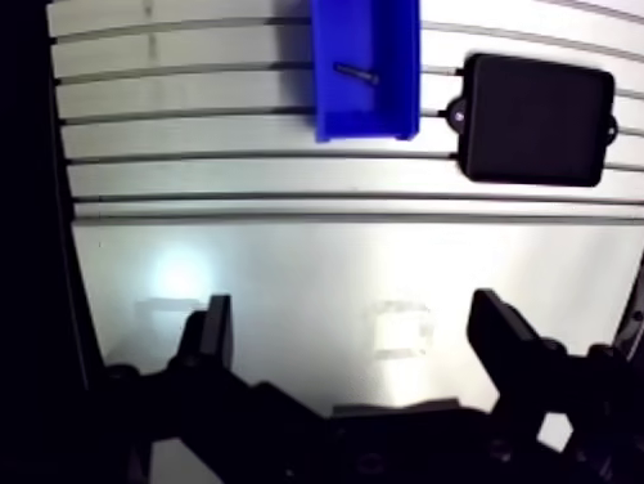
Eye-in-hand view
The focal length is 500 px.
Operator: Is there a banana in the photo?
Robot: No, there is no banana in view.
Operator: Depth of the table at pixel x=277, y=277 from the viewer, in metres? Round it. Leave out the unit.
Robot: 0.61
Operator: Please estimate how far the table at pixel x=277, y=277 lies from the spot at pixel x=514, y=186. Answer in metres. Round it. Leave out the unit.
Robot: 0.32
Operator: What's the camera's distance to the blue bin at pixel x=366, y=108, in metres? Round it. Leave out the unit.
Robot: 0.53
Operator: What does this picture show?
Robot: A robot gripper is over a pale metal surface with grooves, where a blue bin holding a dark bolt sits beside a black tray.
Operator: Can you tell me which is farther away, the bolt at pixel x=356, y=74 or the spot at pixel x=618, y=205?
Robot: spot at pixel x=618, y=205
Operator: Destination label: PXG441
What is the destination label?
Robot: The destination label is PXG441.
